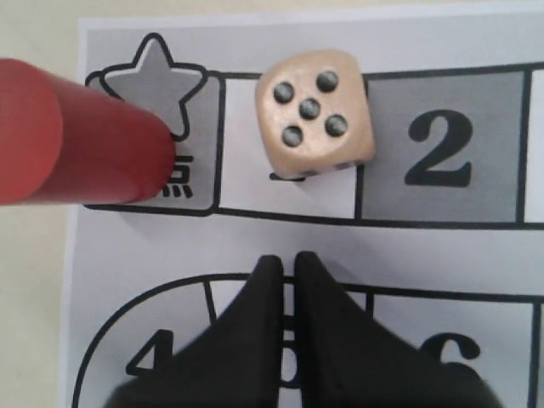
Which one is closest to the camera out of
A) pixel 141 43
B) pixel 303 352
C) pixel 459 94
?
pixel 303 352

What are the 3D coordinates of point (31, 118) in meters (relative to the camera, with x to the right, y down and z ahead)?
(-0.053, -0.015, 0.094)

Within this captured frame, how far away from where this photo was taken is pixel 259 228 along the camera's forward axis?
0.14 meters

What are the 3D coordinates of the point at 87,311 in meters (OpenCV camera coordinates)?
(-0.066, 0.045, 0.153)

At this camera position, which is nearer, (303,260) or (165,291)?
(303,260)

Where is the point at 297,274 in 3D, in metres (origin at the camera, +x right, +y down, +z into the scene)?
(0.007, 0.021, 0.103)

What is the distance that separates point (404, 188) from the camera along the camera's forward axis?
131 mm

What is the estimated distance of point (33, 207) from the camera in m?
0.16

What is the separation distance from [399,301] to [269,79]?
7.8cm

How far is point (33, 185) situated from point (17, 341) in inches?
3.82

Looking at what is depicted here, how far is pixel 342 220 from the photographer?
134 mm

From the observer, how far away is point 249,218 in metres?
0.14

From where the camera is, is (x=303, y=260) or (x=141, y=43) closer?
(x=303, y=260)

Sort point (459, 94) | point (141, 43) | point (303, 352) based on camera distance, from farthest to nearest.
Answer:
point (141, 43) → point (459, 94) → point (303, 352)

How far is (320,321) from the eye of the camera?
79 millimetres

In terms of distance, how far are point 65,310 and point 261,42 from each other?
119 mm

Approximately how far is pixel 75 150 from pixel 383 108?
0.09m

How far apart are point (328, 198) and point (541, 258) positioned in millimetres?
63

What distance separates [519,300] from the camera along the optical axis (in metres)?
0.12

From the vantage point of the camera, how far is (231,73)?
0.471ft

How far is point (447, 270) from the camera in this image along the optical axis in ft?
0.42

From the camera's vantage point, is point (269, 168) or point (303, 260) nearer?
point (303, 260)
